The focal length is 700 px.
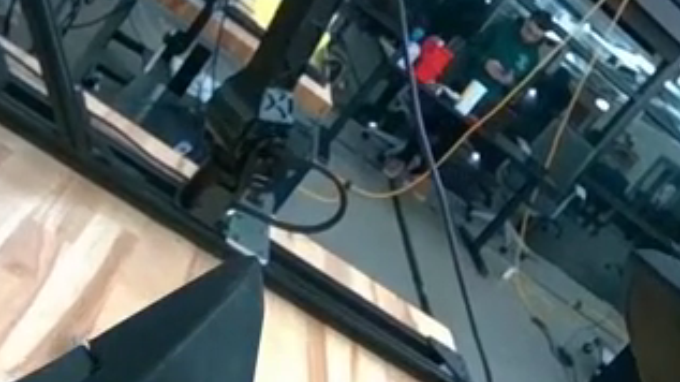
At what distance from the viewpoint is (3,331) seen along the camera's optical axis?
0.471 metres

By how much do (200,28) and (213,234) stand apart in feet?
3.283

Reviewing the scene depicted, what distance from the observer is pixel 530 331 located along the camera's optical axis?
4.189 meters

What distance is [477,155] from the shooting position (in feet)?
15.396

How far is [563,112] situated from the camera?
4.476 meters

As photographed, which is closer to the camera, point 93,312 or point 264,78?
point 93,312

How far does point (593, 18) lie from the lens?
14.089 ft

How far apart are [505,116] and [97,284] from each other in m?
4.161

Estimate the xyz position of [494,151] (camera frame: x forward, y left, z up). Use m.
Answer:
(4.611, -1.044, 0.268)

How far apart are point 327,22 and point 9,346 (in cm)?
36.8

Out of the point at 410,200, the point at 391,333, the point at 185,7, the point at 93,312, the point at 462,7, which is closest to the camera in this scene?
the point at 93,312

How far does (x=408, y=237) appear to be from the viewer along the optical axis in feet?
13.534

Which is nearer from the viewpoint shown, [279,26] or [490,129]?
[279,26]

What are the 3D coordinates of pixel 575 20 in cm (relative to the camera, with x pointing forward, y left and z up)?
(430.5, -150.7, 108.5)

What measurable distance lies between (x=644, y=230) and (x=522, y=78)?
141.8cm

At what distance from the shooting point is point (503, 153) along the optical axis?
15.042ft

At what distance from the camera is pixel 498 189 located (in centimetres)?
471.3

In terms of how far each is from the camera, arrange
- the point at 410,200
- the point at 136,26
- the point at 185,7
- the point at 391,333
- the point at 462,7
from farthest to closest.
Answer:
1. the point at 410,200
2. the point at 462,7
3. the point at 136,26
4. the point at 185,7
5. the point at 391,333

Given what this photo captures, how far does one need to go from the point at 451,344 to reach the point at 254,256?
30.9 centimetres

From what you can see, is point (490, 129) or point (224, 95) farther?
point (490, 129)

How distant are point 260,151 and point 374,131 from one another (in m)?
4.135

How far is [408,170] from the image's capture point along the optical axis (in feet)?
15.419

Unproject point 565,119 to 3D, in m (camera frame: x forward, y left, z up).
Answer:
(4.489, -1.492, 0.475)
